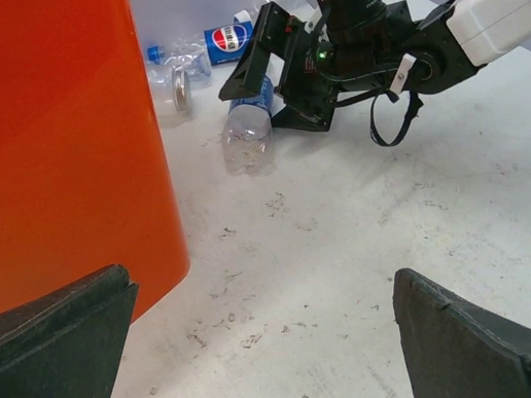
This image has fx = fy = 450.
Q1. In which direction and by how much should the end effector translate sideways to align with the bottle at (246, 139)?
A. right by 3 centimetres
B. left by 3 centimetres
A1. B

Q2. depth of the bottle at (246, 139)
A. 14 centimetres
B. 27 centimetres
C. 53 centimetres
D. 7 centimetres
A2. C

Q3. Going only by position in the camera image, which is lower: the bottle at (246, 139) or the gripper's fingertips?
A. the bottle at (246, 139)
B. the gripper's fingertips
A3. B

